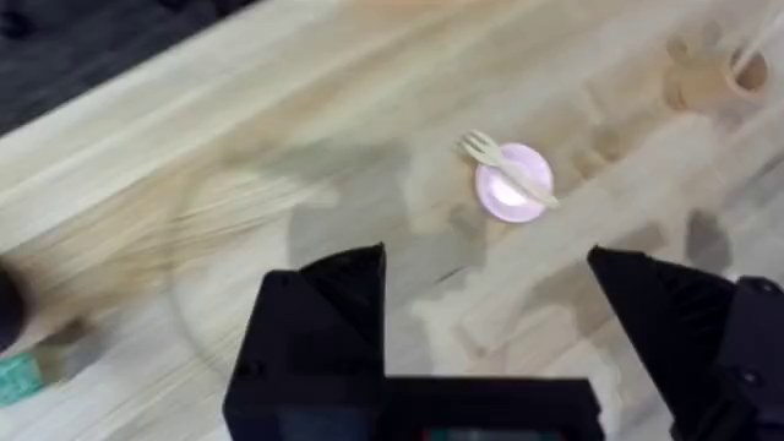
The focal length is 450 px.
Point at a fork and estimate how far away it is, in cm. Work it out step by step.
Pixel: (478, 142)
Edges: (466, 134), (553, 207)
Size in pixels = sqrt((553 - 466)^2 + (207 - 134)^2) = 114 px
Actual size: about 11.6 cm
Distance = focal length * actual size / size in pixels = 450 * 11.6 / 114 = 45.8 cm
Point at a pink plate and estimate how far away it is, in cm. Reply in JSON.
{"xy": [505, 201], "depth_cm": 45.7}
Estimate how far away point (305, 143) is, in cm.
43.0
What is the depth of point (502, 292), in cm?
45.8
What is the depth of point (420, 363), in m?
0.442
